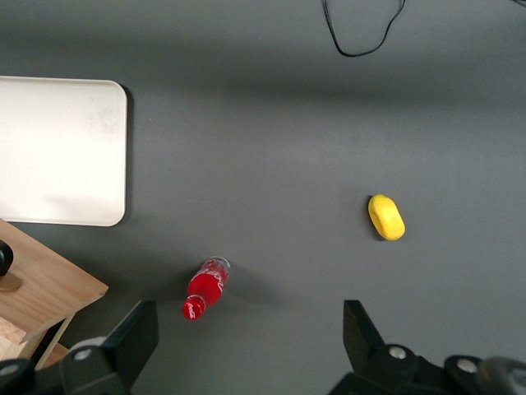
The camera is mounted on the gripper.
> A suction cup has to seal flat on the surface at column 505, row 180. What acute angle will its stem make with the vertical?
0 degrees.
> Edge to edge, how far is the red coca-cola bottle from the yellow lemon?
268 mm.
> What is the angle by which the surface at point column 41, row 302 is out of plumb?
2 degrees.
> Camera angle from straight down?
4 degrees.
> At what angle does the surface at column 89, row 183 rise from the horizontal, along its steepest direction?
0 degrees.
